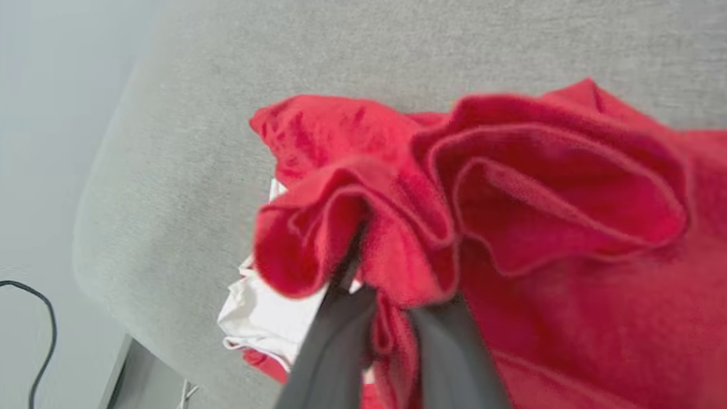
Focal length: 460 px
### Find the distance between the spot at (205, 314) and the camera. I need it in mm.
329 mm

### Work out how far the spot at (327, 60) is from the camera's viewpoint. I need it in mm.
311 mm

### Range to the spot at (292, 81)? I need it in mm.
329 mm

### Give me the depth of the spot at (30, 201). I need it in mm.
819 mm

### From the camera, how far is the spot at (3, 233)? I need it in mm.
804 mm

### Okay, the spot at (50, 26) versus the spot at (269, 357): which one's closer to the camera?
the spot at (269, 357)

